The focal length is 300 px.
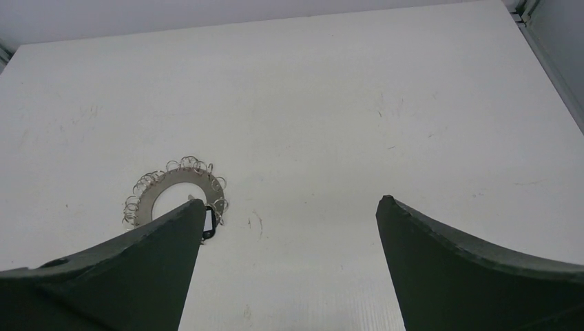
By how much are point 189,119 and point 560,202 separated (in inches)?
23.16

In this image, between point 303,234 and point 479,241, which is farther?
point 303,234

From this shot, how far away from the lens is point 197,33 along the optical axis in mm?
673

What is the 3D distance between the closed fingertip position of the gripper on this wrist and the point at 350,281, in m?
0.273

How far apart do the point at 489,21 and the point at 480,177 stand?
37.4 cm

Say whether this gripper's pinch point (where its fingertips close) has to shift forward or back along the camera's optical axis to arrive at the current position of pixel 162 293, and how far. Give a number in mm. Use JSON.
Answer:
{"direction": "back", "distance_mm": 48}

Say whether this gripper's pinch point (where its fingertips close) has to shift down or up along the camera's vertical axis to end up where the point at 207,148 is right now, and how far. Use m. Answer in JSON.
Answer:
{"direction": "up", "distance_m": 0.051}

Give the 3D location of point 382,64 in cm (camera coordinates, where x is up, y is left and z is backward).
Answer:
(19.7, -17.2, -56.6)

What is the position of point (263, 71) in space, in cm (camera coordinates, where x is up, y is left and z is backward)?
(19.1, 5.8, -58.7)

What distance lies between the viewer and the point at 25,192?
0.502 meters

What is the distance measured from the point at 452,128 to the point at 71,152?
2.179 feet

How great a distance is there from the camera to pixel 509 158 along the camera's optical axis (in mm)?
441

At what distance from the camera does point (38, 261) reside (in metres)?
0.436

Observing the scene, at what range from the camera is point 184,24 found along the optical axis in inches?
26.44

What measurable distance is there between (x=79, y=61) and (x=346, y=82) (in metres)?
0.605

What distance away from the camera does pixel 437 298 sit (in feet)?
0.292

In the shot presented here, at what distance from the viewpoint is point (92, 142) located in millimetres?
542

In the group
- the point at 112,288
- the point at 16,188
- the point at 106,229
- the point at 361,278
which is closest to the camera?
the point at 112,288

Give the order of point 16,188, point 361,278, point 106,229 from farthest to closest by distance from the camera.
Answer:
point 16,188 → point 106,229 → point 361,278

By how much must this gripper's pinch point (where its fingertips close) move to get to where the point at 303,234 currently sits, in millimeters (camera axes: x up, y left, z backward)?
(-75, -16, -266)

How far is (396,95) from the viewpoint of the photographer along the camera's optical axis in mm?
523

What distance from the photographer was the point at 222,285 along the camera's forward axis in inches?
15.39

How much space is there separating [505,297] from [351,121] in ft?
1.507

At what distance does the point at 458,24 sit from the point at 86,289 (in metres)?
0.733

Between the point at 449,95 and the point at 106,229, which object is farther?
the point at 449,95

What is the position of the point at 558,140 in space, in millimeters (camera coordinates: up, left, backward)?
(42, -406, -448)

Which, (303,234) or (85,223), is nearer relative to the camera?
(303,234)
